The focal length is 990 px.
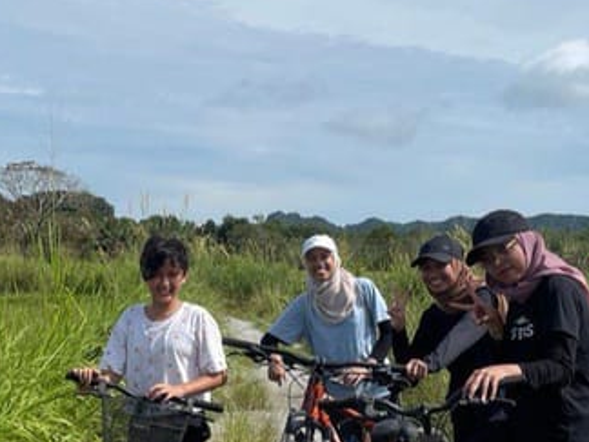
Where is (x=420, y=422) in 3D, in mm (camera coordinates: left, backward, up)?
(-497, -3981, -810)

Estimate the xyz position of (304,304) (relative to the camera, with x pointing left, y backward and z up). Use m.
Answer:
(-0.05, -5.47, -0.47)

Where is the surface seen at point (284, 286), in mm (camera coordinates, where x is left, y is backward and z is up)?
(263, -22616, -1512)

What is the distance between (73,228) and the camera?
10142 mm

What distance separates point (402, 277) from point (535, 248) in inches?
533

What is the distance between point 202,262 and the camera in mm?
22236

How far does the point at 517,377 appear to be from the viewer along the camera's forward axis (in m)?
3.50

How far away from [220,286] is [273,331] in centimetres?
1741

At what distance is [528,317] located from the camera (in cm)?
387

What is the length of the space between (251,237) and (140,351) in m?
22.2

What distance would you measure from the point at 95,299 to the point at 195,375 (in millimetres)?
5215

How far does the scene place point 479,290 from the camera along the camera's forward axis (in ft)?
13.6

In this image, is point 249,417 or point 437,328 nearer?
point 437,328

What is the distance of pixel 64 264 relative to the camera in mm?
8613

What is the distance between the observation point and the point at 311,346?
17.9 ft

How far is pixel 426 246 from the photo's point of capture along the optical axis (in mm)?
4798

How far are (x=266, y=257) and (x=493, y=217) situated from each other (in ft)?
70.9

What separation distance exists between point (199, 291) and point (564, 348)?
14884 millimetres

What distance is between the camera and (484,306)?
4.09 m
